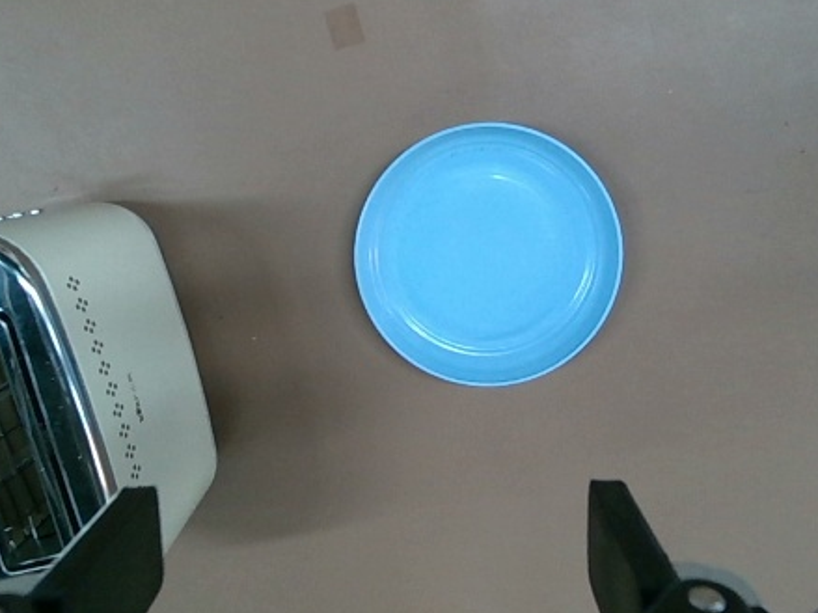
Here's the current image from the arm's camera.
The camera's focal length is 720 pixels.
The sideways direction that takes the gripper toward the blue plate at (487,250) is right.
For the blue plate at (487,250) to end up where the toaster at (36,328) is, the camera-frame move is 0.254 m left, 0.036 m down and 0.166 m back.
